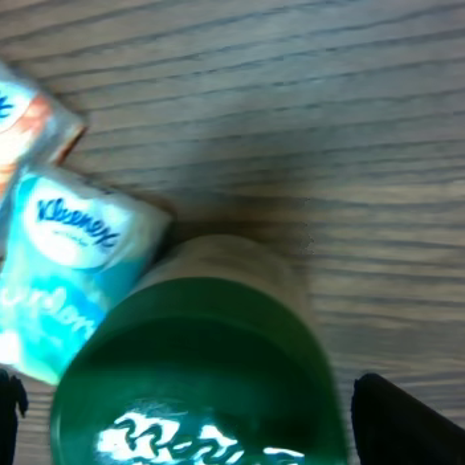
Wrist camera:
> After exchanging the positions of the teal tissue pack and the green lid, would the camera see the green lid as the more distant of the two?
yes
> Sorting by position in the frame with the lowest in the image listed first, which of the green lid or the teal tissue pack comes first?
the green lid
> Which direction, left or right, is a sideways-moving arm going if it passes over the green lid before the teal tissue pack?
left
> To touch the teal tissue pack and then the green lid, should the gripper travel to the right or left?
right
